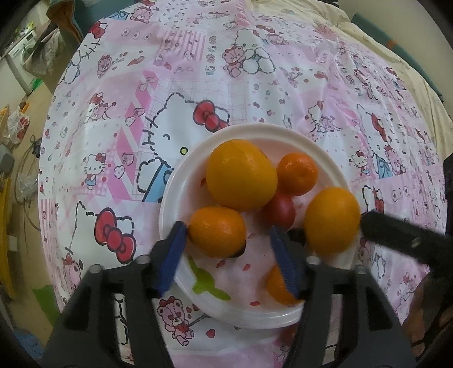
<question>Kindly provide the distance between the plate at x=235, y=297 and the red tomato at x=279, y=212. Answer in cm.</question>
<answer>8.5 cm</answer>
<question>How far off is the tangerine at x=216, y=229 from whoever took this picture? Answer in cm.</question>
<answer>11.6 cm</answer>
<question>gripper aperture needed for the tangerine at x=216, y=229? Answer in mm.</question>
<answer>42 mm</answer>
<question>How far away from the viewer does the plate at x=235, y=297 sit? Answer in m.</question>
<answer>0.127 m</answer>
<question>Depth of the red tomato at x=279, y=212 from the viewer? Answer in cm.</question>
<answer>14.7 cm</answer>
